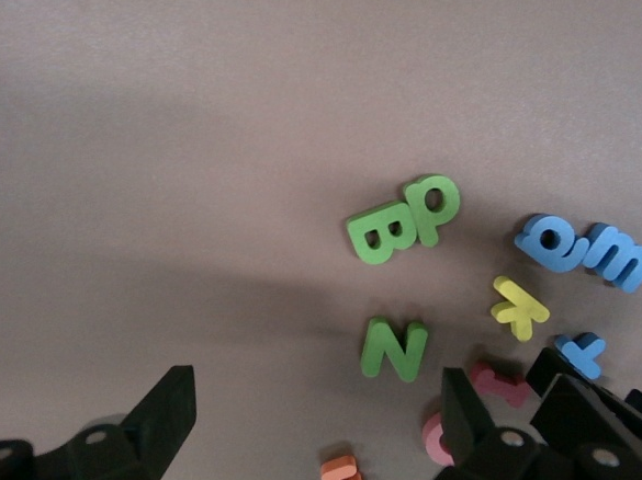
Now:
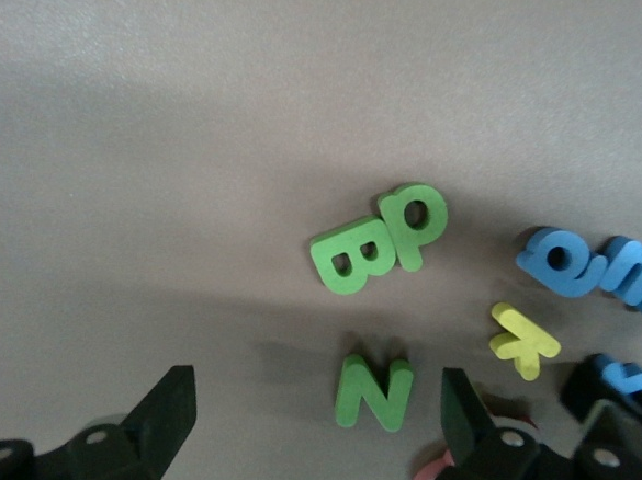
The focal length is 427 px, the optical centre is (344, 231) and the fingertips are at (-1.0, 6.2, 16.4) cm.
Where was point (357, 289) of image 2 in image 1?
[384, 260]
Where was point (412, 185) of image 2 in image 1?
[431, 176]
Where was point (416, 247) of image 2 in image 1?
[433, 226]
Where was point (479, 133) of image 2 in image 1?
[486, 134]
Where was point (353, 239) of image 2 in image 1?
[383, 218]
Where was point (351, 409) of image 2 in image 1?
[375, 362]
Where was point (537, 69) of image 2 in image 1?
[535, 84]
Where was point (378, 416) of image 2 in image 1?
[397, 369]
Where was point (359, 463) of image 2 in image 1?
[378, 410]
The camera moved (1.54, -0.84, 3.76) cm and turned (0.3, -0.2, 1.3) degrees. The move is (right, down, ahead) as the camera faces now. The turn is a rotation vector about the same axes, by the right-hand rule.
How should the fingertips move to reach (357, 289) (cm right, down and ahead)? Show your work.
Match in image 1: (384, 260)
Lens distortion: small
Without the rotation = (384, 260) rotated by (-0.3, 0.2, -1.3) degrees = (386, 261)
Parallax in x = 386 - 357 = 29 px
Pixels from centre = 386 - 344 = 42 px
Depth = (focal length * move right - pixels from centre * move ahead) / parallax = (427 * 1.54 - 42 * 3.76) / 29 = (657.58 - 157.92) / 29 = 499.66 / 29 = 17.2 cm
Right of the camera = (x - centre x) * depth / focal length = (357 - 344) * 17.2 / 427 = 0.5 cm
Down from the camera = (y - centre y) * depth / focal length = (289 - 231) * 17.2 / 427 = 2.3 cm
From the fingertips = (right, down, depth) - fingertips = (0.5, 2.3, 17.2) - (-1.0, 6.2, 16.4) = (1.5, -3.9, 0.8) cm
Between the fingers? no
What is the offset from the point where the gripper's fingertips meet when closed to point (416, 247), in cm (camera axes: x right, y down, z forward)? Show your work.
Match in image 1: (433, 226)
Lens distortion: small
Without the rotation = (433, 226) rotated by (-0.3, 0.2, -1.3) degrees = (434, 226)
Parallax in y = 226 - 247 = -21 px
Pixels from centre = 226 - 231 = -5 px
Depth = (focal length * move down - pixels from centre * move ahead) / parallax = (427 * (-0.84) - (-5) * 3.76) / (-21) = (-358.68 - (-18.8)) / (-21) = -339.88 / (-21) = 16.2 cm
Right of the camera = (x - centre x) * depth / focal length = (416 - 344) * 16.2 / 427 = 2.7 cm
Down from the camera = (y - centre y) * depth / focal length = (247 - 231) * 16.2 / 427 = 0.6 cm
From the fingertips = (right, down, depth) - fingertips = (2.7, 0.6, 16.2) - (-1.0, 6.2, 16.4) = (3.7, -5.6, -0.2) cm
Between the fingers? no
